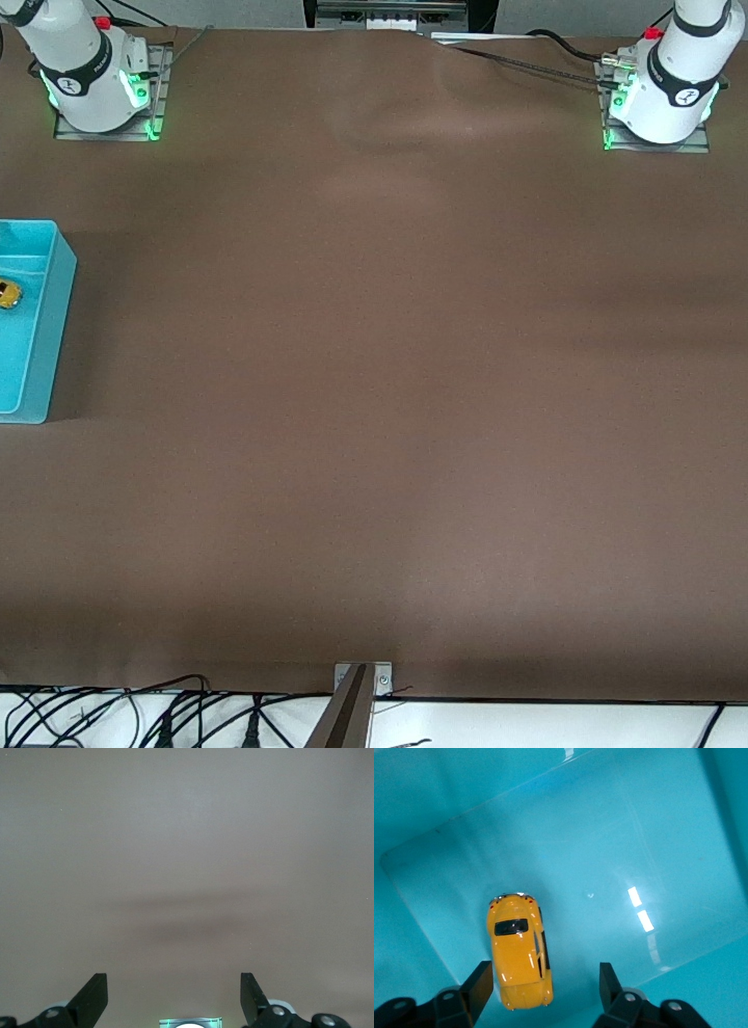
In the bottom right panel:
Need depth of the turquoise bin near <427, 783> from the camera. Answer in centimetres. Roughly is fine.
13
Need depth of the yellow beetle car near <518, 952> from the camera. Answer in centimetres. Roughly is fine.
17
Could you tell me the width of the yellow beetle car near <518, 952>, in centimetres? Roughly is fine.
4
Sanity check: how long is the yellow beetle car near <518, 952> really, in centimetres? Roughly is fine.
10
